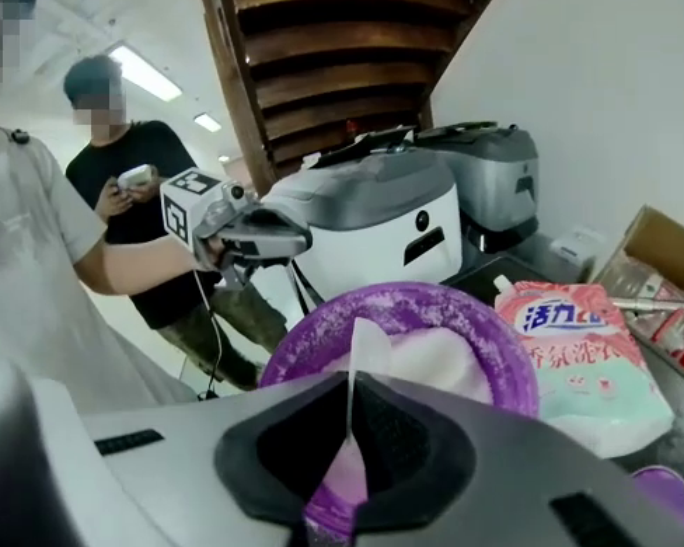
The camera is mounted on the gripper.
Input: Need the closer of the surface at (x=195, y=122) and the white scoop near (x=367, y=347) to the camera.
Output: The white scoop near (x=367, y=347).
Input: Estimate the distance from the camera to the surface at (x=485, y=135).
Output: 638 mm.
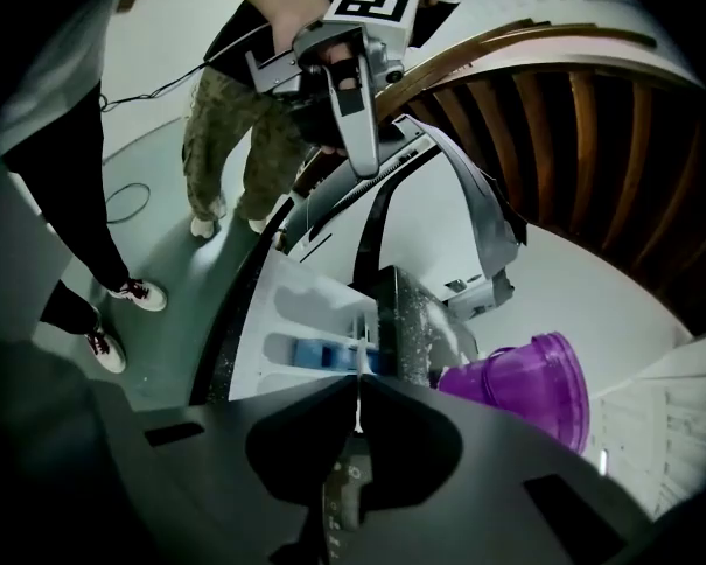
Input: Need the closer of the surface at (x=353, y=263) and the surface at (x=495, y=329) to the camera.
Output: The surface at (x=353, y=263).
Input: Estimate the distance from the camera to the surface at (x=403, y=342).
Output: 175 mm.
